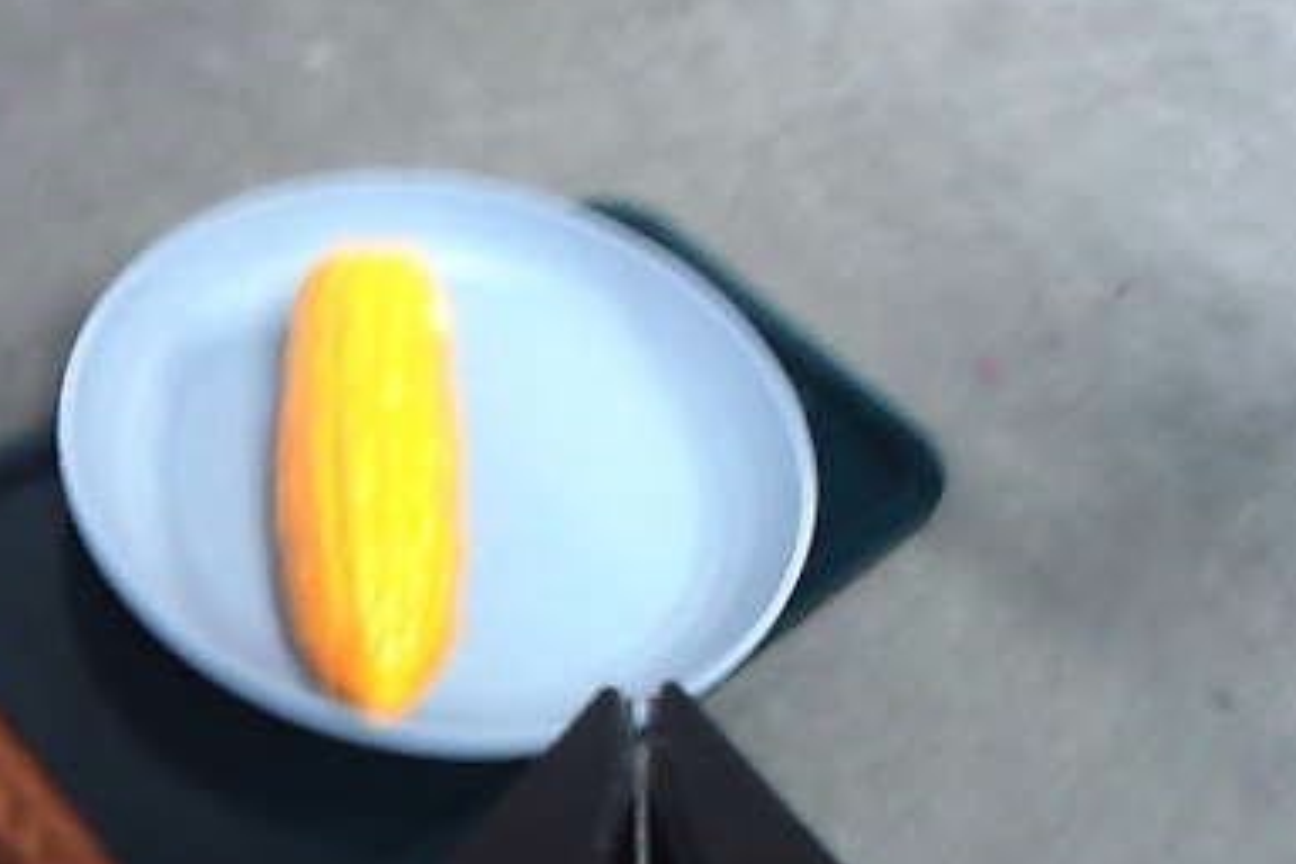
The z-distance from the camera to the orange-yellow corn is 38 cm.
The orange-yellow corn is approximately 5 cm in width.
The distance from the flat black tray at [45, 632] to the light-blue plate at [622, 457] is 17 cm.
